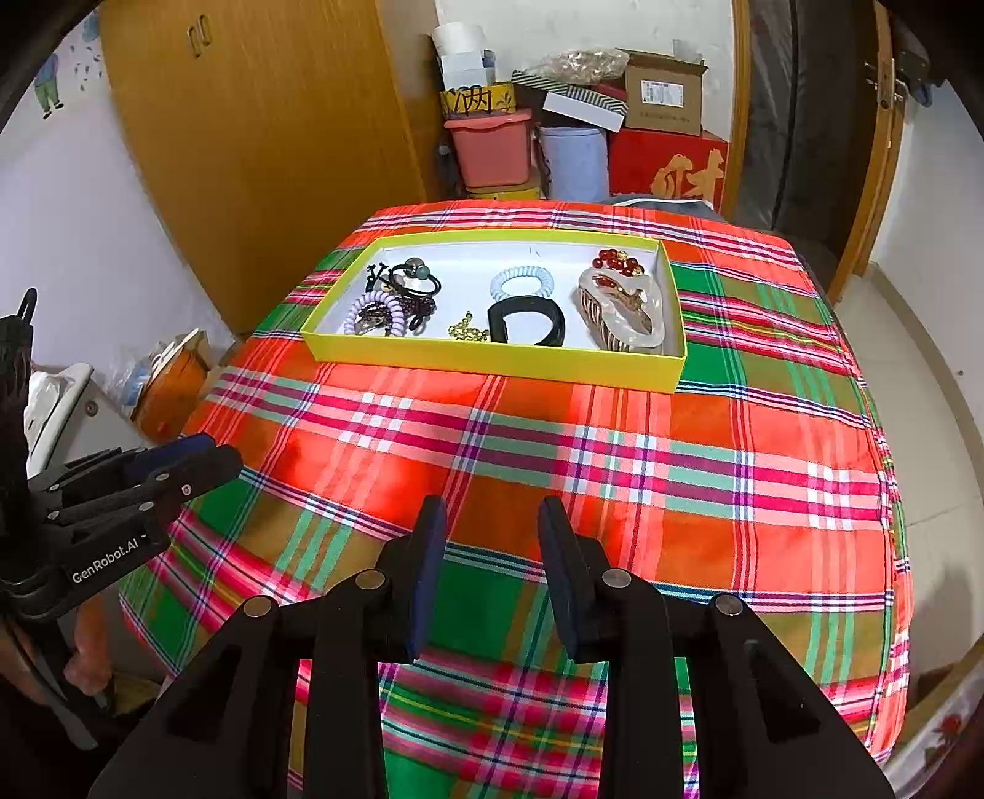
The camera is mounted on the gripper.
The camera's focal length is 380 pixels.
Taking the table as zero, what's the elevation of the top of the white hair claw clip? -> Approx. 1.5 in.
